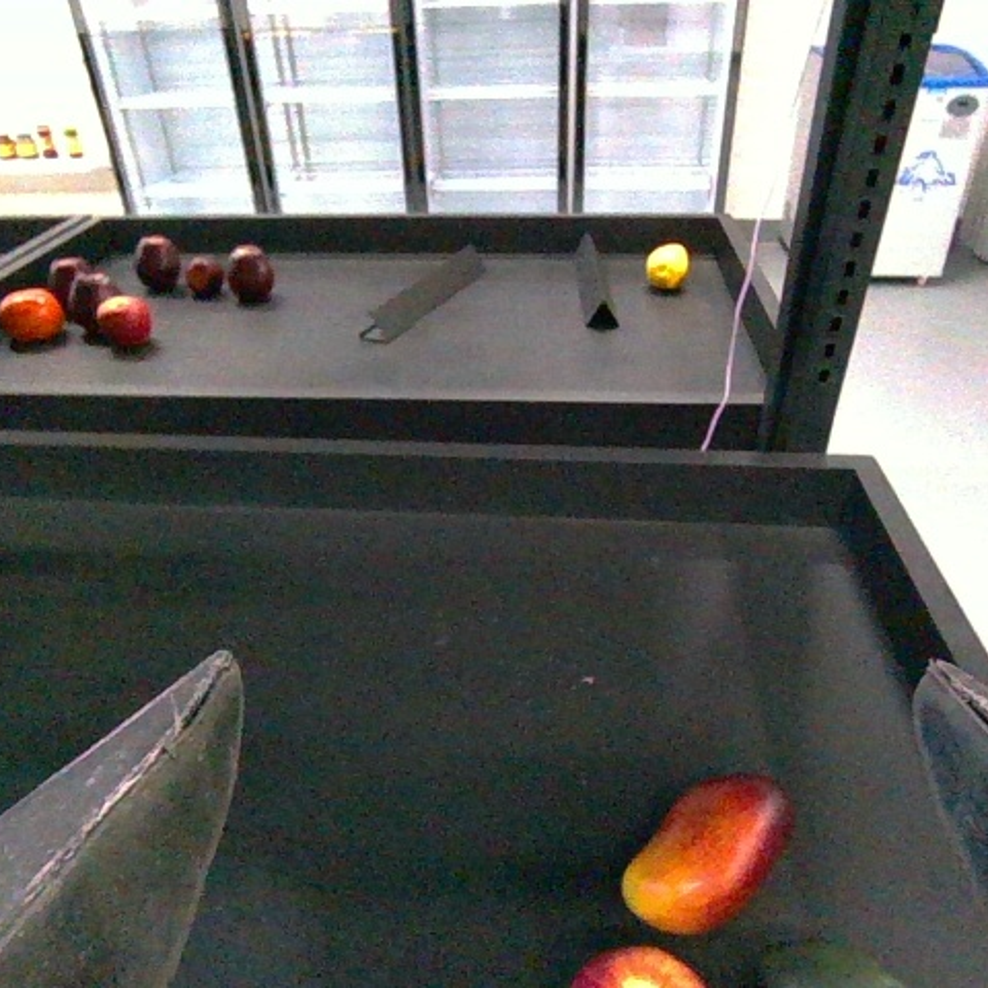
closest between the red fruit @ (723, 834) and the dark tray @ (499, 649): The red fruit.
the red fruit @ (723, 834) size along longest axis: 11.3 cm.
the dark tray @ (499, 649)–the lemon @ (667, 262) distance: 85.5 cm.
